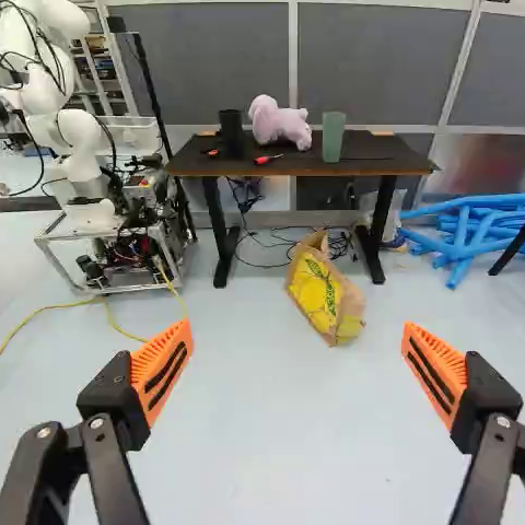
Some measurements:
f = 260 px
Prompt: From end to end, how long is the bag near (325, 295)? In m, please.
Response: 0.473 m, roughly.

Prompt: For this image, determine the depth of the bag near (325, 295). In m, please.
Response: The bag near (325, 295) sits about 1.161 m away.

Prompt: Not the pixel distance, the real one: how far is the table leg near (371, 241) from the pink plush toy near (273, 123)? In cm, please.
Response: About 80.1 cm, straight-line.

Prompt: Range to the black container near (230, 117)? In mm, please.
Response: About 984 mm.

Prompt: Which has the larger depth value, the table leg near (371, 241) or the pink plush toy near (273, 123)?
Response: The table leg, by depth.

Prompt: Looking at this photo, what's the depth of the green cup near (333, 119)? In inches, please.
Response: Depth: 37.6 in.

